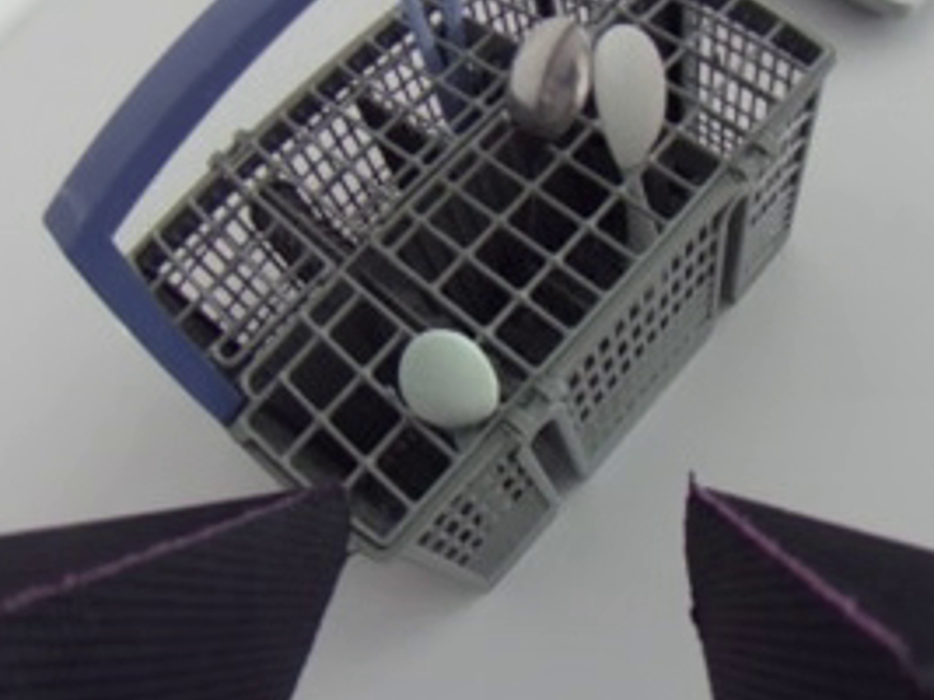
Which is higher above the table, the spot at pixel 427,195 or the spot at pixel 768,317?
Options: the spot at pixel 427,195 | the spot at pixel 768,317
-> the spot at pixel 427,195
